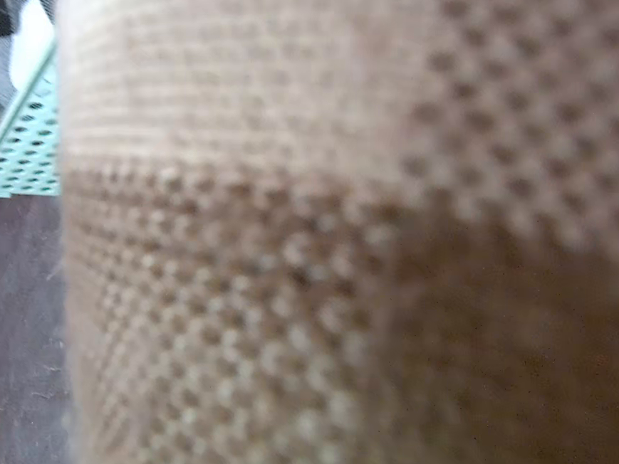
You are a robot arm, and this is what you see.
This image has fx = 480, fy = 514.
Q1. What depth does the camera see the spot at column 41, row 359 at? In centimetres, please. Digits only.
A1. 43.8

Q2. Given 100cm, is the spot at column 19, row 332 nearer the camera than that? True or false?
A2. true

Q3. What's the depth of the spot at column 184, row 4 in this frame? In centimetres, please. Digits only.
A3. 5.5

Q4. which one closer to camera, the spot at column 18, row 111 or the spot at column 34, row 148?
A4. spot at column 18, row 111

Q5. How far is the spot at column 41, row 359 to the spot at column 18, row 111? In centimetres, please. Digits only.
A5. 27.0

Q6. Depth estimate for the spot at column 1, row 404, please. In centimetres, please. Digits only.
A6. 52.1

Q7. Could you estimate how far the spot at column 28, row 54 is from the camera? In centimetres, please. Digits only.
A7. 30.4

